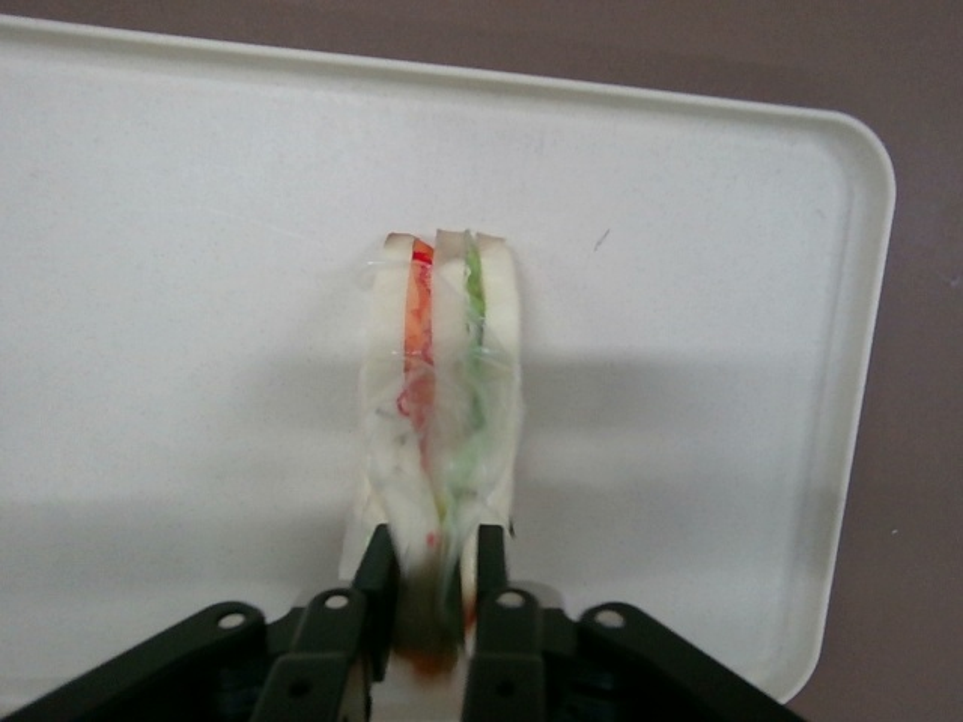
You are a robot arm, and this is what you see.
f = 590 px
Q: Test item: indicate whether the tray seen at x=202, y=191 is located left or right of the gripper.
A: left
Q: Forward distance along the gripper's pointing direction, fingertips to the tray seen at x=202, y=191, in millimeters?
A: 70
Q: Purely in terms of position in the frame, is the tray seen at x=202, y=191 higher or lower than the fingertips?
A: higher
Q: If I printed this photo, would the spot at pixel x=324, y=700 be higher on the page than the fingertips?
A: no
